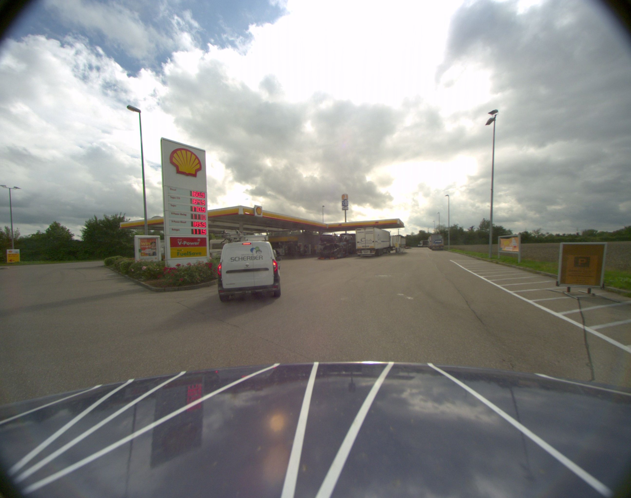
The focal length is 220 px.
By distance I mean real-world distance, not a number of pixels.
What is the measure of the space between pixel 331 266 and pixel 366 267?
2.82 m

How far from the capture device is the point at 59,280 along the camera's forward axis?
14.2 meters

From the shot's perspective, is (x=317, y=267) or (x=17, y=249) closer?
(x=317, y=267)

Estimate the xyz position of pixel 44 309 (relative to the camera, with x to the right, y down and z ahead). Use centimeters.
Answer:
(-850, 182, 692)

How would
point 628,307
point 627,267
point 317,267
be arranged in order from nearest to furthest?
point 628,307 → point 627,267 → point 317,267

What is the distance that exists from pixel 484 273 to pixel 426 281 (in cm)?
451

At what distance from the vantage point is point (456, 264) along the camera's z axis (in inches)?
652

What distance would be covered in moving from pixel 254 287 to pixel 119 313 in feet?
12.9

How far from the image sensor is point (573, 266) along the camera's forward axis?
6189 millimetres

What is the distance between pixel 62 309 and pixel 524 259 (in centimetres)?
2468

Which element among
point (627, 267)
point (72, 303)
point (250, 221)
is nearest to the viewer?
point (72, 303)

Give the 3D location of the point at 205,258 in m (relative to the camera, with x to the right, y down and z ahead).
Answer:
(-6.10, 0.38, 12.19)

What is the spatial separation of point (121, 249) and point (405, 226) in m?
59.4

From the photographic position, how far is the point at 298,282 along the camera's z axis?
1076 centimetres

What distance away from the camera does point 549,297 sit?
6504 mm

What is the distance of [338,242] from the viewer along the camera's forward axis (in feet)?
103

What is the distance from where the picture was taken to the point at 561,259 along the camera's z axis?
6165mm

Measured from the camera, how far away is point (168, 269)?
1062cm

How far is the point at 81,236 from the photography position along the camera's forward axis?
1781 inches

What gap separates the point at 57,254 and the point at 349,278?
57.1m

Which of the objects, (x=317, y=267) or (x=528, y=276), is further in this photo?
(x=317, y=267)

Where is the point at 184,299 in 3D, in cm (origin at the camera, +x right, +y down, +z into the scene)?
(-485, 176, 815)

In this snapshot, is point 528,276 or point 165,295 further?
point 528,276
